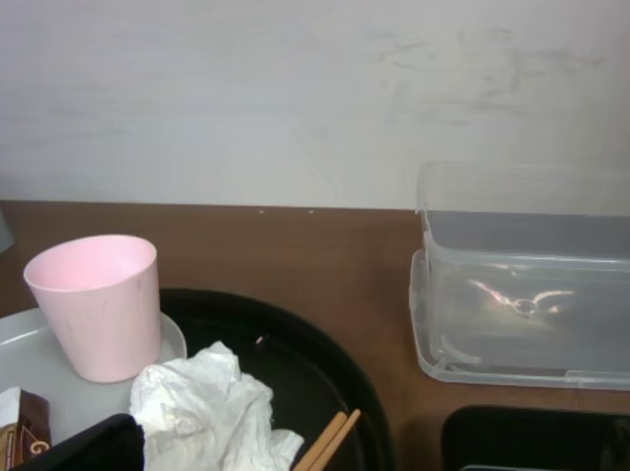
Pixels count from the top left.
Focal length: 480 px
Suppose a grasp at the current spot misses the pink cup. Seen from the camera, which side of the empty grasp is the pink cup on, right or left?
left
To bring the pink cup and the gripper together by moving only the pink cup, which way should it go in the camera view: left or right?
right
